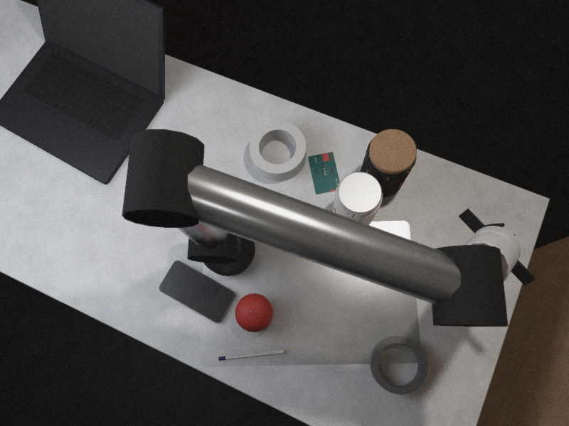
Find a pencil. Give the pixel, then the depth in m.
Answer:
[252,355], 0.846 m

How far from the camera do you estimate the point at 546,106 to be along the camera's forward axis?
194.0 cm

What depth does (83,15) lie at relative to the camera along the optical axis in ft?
3.098

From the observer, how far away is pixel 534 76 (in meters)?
1.980

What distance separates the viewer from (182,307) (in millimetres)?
883

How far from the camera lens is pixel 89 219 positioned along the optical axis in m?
0.942

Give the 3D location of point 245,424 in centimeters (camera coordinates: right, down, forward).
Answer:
(-14.5, 79.4, 168.1)

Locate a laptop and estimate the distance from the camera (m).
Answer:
(90, 82), 1.014 m

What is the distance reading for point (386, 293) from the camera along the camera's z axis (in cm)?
86.7

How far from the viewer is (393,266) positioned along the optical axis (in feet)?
1.621

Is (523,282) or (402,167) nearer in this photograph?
(523,282)

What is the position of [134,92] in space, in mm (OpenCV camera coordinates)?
(-334, -269, 1002)

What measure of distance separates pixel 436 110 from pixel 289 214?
1684mm

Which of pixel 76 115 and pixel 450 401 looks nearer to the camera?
pixel 450 401

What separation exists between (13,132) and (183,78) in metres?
0.393

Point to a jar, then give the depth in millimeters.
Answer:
(390, 159), 781 millimeters

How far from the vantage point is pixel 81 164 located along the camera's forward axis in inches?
37.94

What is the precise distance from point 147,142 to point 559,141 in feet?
6.380

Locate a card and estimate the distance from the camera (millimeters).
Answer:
(323, 172), 938 millimeters

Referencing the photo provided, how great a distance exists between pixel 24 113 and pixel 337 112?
129.9 centimetres

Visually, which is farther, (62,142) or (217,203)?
(62,142)
